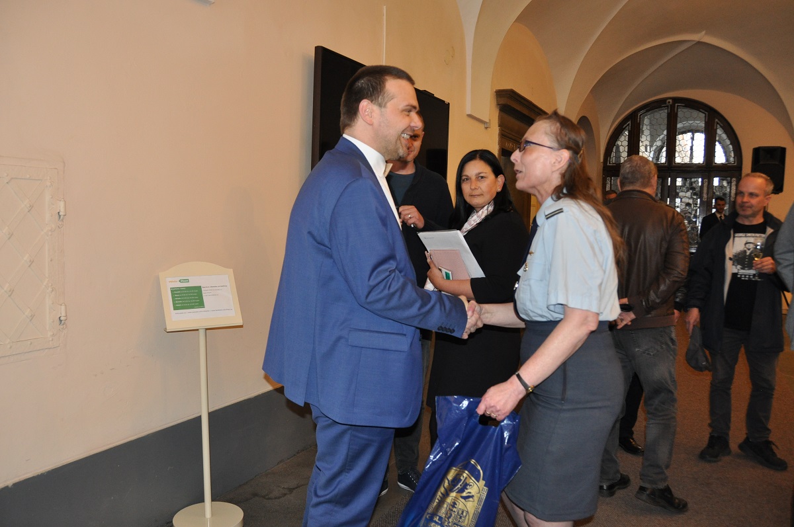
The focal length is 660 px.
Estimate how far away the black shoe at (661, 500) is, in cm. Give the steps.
Edge pixels: (638, 488), (688, 505)
True size parallel to the image plane ≈ 26.5 cm
Apparent size = sqrt((688 - 638)^2 + (505 - 488)^2) = 53 px
Distance from the camera = focal length * true size / apparent size = 660 * 26.5 / 53 = 330.0 cm
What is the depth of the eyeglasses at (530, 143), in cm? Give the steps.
Edge pixels: (517, 150), (560, 149)
True size parallel to the image plane ≈ 12.4 cm
Apparent size = sqrt((560 - 517)^2 + (150 - 149)^2) = 43 px
Distance from the camera = focal length * true size / apparent size = 660 * 12.4 / 43 = 190.3 cm
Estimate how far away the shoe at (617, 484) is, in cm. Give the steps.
Edge pixels: (599, 494), (629, 477)
True size parallel to the image plane ≈ 18.5 cm
Apparent size = sqrt((629 - 599)^2 + (494 - 477)^2) = 34 px
Distance from the camera = focal length * true size / apparent size = 660 * 18.5 / 34 = 359.1 cm
